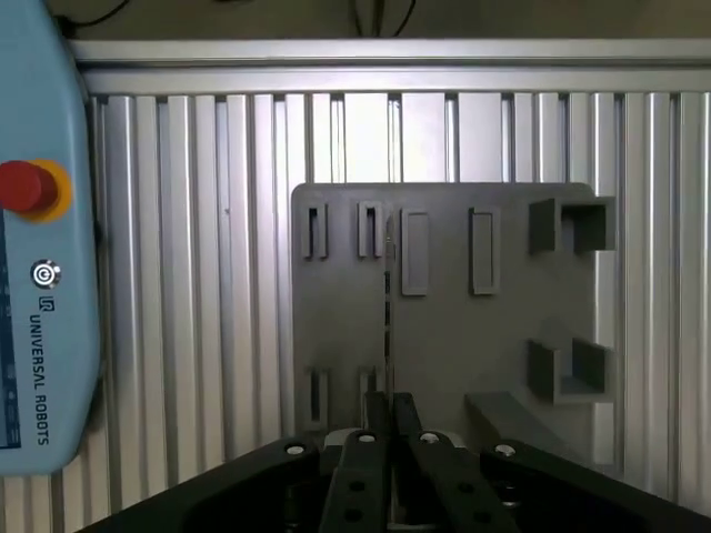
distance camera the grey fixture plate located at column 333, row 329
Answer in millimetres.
295 millimetres
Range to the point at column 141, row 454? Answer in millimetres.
301 millimetres
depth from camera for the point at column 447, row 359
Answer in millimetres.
298 millimetres
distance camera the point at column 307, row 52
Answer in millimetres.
298 millimetres
